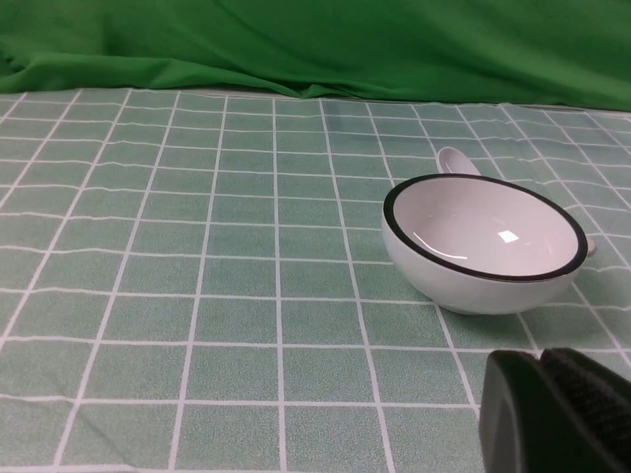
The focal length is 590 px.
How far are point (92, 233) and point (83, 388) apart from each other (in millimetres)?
132

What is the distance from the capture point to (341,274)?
0.377 meters

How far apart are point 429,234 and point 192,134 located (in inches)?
9.98

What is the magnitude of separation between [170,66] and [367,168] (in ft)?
0.779

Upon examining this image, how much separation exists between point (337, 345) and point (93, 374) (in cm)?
12.7

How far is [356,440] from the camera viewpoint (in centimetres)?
27.5

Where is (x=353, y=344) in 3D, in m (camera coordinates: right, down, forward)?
(0.021, 0.060, 0.326)

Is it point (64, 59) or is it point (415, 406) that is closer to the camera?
point (415, 406)

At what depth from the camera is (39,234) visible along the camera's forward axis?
380 mm

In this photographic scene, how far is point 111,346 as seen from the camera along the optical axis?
0.307 m

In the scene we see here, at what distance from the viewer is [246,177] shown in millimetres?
470

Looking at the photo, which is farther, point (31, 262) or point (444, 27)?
point (444, 27)

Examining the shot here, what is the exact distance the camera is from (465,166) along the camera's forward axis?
48.5 centimetres

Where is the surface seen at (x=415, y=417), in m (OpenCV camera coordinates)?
(0.048, 0.088, 0.288)

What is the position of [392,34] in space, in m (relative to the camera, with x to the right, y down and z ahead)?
(0.078, -0.204, 0.606)

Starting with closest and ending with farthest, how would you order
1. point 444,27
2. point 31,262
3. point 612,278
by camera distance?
point 31,262
point 612,278
point 444,27

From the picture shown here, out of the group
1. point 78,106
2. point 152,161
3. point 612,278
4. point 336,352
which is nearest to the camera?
point 336,352

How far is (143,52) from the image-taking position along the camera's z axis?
0.601 m

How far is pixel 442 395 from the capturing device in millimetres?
303

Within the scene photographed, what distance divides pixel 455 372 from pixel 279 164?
243 mm

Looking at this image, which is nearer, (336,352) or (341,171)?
(336,352)

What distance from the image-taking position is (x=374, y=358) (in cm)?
31.8
